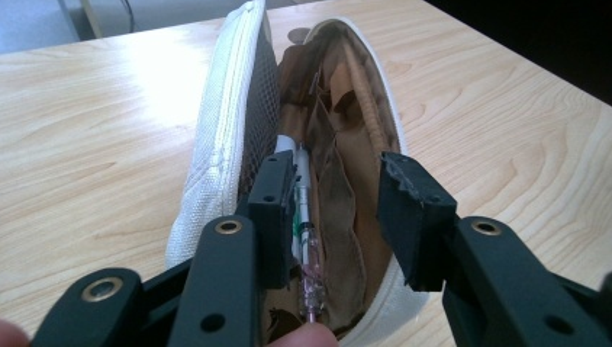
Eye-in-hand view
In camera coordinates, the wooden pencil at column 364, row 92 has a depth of 16.0 centimetres.
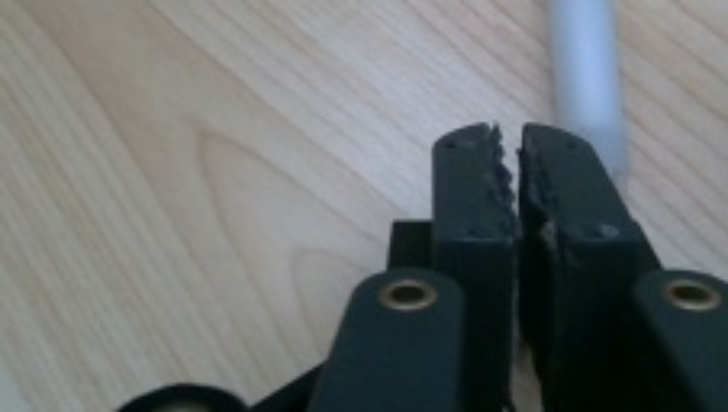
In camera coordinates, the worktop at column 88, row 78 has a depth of 14.3 centimetres.
